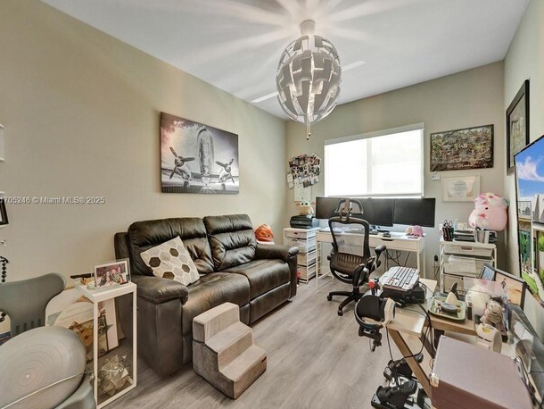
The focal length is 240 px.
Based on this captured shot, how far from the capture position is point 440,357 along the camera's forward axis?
898mm

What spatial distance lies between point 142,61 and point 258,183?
83.0 inches

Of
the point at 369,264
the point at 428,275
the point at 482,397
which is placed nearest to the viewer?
the point at 482,397

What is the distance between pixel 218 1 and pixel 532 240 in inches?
92.2

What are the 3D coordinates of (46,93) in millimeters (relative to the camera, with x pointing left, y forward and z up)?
(1692, 1769, 837)

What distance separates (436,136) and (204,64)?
292 centimetres

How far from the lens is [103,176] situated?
6.81ft

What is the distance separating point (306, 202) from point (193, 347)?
2749 millimetres

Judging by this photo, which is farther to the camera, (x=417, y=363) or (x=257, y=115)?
(x=257, y=115)

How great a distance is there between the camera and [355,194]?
3.65 metres

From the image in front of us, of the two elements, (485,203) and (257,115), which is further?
(257,115)

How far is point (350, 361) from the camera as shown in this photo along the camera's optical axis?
182cm

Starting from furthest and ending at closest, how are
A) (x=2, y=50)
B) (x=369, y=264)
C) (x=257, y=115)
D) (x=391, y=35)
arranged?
(x=257, y=115), (x=369, y=264), (x=391, y=35), (x=2, y=50)

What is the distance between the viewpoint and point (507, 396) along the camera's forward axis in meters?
0.73

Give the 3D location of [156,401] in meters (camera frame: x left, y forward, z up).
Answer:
(0.71, 1.48, -1.22)

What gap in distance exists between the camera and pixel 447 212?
2902 mm

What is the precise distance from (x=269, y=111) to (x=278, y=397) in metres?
3.68

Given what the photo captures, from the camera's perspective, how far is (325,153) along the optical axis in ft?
12.8

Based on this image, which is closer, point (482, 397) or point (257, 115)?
point (482, 397)

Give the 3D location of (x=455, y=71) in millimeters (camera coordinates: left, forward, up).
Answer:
(-2184, 2757, 1580)

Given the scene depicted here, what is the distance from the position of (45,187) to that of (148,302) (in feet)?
3.81

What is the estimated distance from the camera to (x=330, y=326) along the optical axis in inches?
90.6

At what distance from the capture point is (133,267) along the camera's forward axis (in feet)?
6.81
